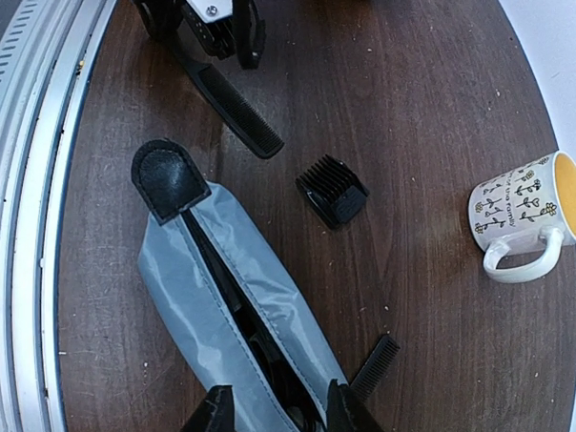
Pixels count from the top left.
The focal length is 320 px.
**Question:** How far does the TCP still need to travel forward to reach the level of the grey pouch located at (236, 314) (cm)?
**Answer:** 6.3 cm

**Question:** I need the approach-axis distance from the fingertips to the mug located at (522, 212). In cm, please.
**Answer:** 16.1 cm

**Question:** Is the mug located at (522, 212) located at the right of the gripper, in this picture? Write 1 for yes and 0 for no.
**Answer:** 1

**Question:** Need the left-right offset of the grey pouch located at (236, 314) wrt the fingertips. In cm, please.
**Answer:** Left: 2.1 cm

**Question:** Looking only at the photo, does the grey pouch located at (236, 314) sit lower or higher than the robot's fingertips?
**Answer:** Higher

